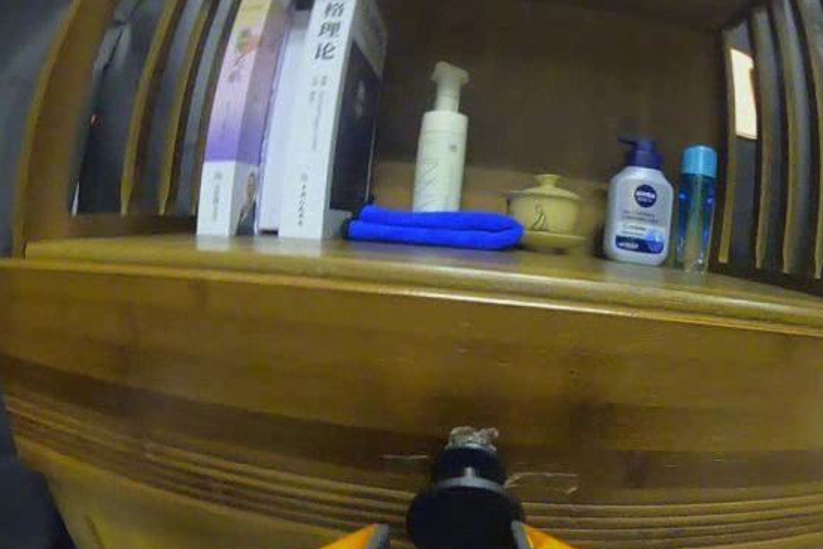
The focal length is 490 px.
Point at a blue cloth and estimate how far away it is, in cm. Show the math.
Location: (413, 227)
Endpoints: (348, 223), (522, 232)
Size in pixels = √((522 − 348)² + (232 − 223)²) = 174 px
Real size ≈ 13.7 cm
Depth = focal length × real size ÷ size in pixels = 490 × 13.7 ÷ 174 = 38.6 cm
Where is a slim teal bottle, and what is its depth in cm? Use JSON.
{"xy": [698, 160], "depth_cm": 41.8}
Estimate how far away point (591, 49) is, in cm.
48.3
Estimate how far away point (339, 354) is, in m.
0.194
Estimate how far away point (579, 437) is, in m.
0.196
